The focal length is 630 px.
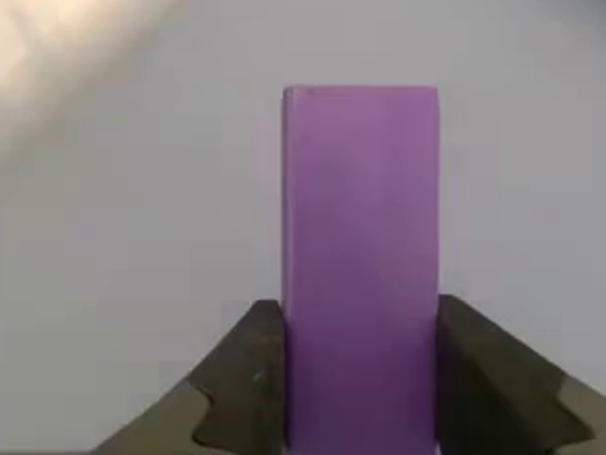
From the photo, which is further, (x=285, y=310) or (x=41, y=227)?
(x=41, y=227)

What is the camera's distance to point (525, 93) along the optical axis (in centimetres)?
19.4

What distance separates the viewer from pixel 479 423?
7.5 cm

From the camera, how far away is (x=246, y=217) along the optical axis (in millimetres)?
184

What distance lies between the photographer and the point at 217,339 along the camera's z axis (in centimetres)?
17.7

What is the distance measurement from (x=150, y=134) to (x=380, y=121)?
0.335ft

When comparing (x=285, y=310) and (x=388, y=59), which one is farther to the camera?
(x=388, y=59)

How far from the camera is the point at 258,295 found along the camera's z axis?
179mm

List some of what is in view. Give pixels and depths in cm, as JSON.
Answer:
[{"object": "purple block", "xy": [363, 235], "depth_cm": 10.5}]

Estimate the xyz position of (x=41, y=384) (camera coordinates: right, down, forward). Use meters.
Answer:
(-0.073, 0.044, 0.172)

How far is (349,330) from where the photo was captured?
0.345 ft

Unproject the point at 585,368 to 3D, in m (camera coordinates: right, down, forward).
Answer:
(0.078, 0.039, 0.175)

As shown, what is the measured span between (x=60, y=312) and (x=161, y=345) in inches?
1.20

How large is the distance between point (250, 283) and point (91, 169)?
0.059 m

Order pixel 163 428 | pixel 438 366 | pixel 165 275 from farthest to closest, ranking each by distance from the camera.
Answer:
1. pixel 165 275
2. pixel 438 366
3. pixel 163 428

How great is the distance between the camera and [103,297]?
17.8 cm

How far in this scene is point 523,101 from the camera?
19.3cm

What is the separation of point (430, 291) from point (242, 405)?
0.157 ft
